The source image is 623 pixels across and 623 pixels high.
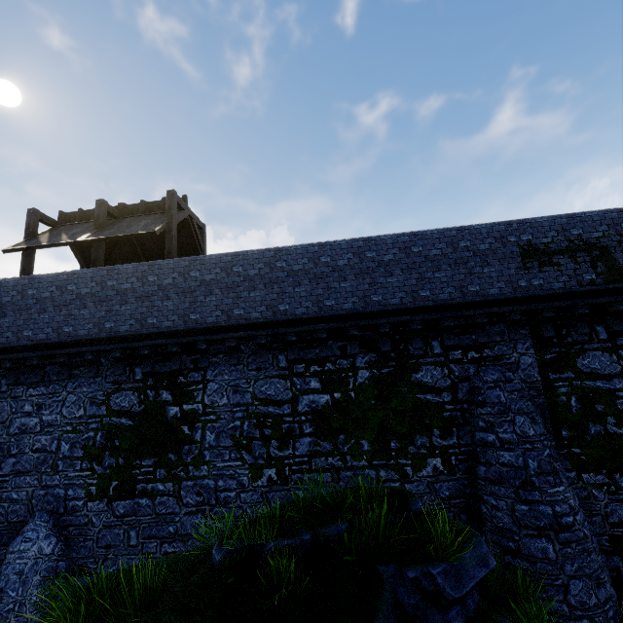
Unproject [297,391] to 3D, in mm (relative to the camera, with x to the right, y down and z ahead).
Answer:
(-457, 2598, 10078)

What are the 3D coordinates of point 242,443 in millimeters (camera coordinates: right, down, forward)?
(-2182, 4195, 9906)

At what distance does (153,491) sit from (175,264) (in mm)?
7397

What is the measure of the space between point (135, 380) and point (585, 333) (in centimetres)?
1448

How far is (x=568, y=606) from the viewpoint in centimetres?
682

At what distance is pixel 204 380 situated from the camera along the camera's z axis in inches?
411

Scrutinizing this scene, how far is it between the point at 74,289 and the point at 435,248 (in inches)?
492

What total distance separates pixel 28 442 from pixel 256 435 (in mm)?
7857

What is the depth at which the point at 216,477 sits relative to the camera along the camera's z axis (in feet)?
32.0

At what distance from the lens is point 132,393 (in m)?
10.6

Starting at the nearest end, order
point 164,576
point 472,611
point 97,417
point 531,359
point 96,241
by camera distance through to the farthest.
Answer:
1. point 472,611
2. point 164,576
3. point 531,359
4. point 97,417
5. point 96,241

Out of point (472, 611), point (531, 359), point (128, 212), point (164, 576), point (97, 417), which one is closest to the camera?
point (472, 611)

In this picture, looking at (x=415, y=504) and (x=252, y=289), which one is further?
(x=252, y=289)

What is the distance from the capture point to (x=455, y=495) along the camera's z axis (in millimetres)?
9070

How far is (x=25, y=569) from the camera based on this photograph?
29.1 feet

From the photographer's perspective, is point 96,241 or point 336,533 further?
point 96,241

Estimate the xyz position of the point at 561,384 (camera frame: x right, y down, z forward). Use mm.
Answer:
(7552, 2194, 9422)

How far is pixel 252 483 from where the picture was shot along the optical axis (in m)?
9.64

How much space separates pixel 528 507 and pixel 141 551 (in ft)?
36.0

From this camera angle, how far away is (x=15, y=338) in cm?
1082

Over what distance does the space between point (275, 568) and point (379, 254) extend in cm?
845

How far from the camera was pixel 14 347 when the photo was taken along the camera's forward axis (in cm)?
1072

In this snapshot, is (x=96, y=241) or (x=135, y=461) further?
(x=96, y=241)
